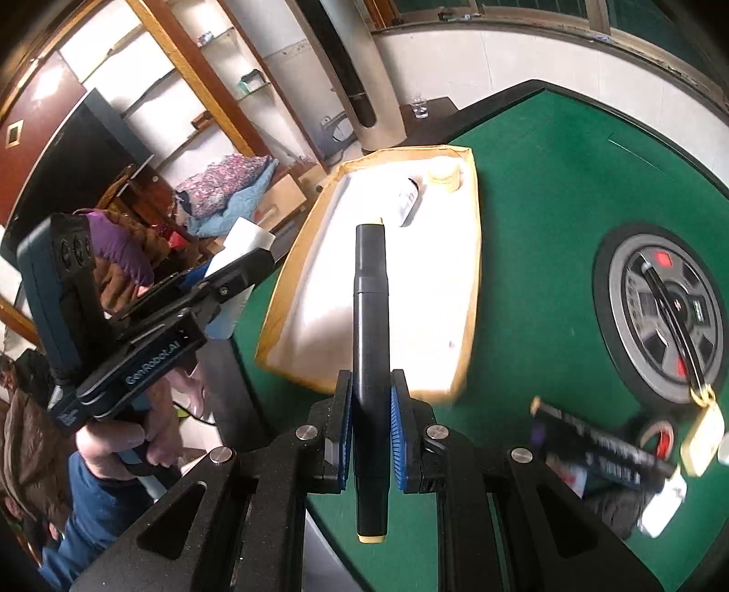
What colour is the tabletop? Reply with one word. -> Green
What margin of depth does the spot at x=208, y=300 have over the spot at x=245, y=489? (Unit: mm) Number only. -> 76
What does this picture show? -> A black gripper holds a dark, pen-like stick over a green table with a white-lined tray on it, while a person at the left holds another gripper.
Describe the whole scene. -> A gripper in the foreground holds a slim black stick above a green-topped table, with a shallow white tray behind it and a round grey and black panel to the right. Several small items lie near the lower right, and a hand at the left holds a second black gripper. Shelves, a dark screen and piled fabrics fill the background.
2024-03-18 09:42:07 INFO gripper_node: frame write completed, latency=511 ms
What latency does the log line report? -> 511 ms
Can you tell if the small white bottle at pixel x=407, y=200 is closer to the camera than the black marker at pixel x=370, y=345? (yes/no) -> no
